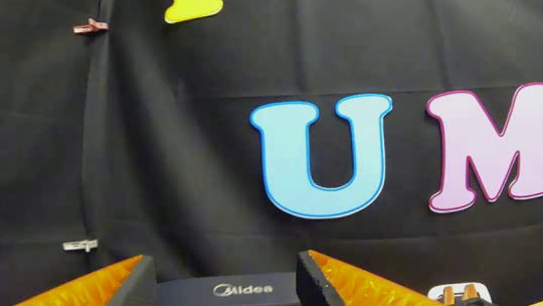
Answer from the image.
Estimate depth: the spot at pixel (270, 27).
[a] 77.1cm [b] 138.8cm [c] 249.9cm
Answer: a
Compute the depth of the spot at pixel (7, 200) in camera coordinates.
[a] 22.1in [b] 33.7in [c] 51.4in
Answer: a
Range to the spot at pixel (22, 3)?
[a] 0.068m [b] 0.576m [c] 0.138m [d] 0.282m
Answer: b
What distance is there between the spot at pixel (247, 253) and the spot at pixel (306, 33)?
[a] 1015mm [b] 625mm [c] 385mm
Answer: b
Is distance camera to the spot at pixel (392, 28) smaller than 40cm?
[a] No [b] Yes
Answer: a
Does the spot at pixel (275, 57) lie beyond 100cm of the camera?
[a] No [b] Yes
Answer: a
